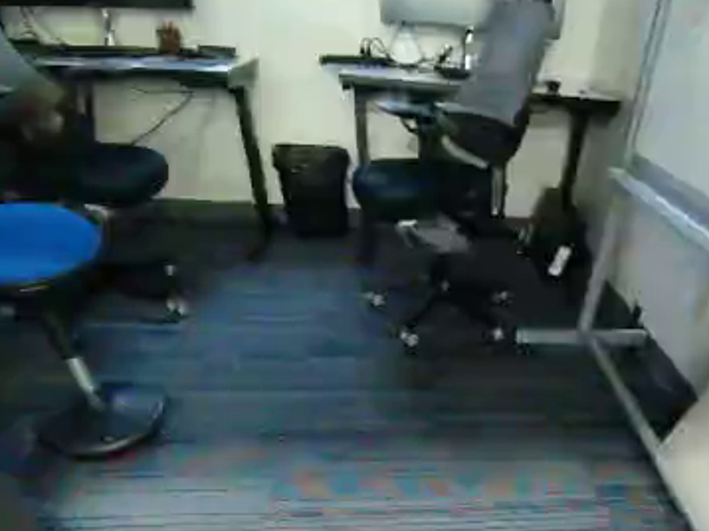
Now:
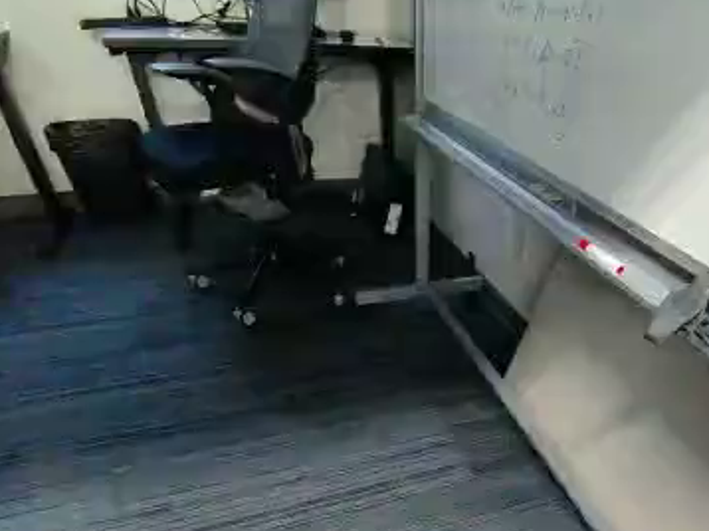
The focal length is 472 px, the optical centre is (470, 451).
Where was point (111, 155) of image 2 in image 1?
[322, 177]
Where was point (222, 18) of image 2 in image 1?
[442, 63]
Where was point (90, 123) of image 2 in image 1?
[309, 148]
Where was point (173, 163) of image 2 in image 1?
[382, 193]
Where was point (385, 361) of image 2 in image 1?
[535, 404]
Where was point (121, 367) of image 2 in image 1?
[297, 369]
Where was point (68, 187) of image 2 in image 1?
[279, 200]
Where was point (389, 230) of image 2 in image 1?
[553, 272]
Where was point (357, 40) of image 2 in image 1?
[561, 90]
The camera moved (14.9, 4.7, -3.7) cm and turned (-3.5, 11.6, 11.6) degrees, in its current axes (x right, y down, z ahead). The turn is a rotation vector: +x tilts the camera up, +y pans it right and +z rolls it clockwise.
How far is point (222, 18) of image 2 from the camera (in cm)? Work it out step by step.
In image 1: (442, 63)
Lens distortion: too large to triangulate
Depth by eye ≈ 209.0 cm
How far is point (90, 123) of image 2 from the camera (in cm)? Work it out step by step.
In image 1: (309, 148)
Lens distortion: too large to triangulate
Depth by eye ≈ 215.4 cm
